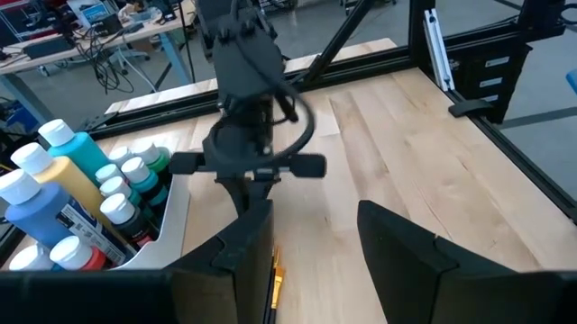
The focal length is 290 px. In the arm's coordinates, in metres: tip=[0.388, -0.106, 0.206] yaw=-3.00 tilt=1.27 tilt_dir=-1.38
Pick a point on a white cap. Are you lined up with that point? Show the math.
White cap: at (19, 184)
Where the gripper would land if lowered vertically: below the image
Offset right in the image ≈ -0.276 m
Offset up in the image ≈ 0.127 m
Image right, in the arm's axes = (cos(yaw), sin(yaw)) = (cos(-3.00), sin(-3.00)) = (-0.990, -0.141)
Image up, in the arm's axes = (-sin(yaw), cos(yaw)) = (0.141, -0.990)
Move = offset right × image right + offset up × image up = -0.276 × (-0.990, -0.141) + 0.127 × (0.141, -0.990) = (0.291, -0.087) m
Target = tip + move = (0.388, -0.106) + (0.291, -0.087) = (0.679, -0.193) m
Distance to move = √(0.291² + (-0.087)²) = 0.304 m
Lined up (within 0.02 m)? 0.304 ≥ 0.02, so no
